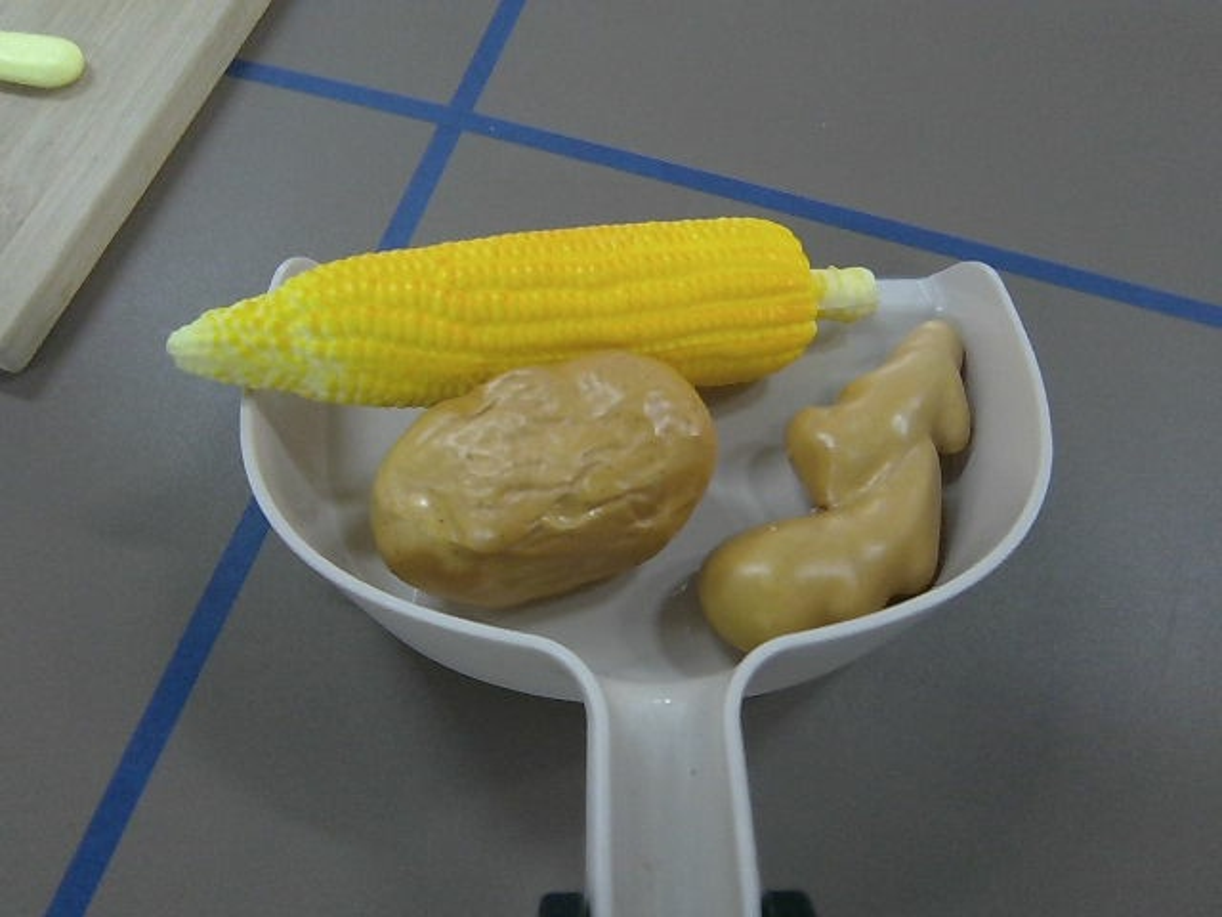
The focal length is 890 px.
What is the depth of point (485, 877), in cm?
24.1
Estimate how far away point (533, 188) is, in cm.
33.7
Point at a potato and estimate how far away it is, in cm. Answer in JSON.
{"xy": [545, 482], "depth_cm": 20.6}
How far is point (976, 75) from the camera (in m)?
0.367
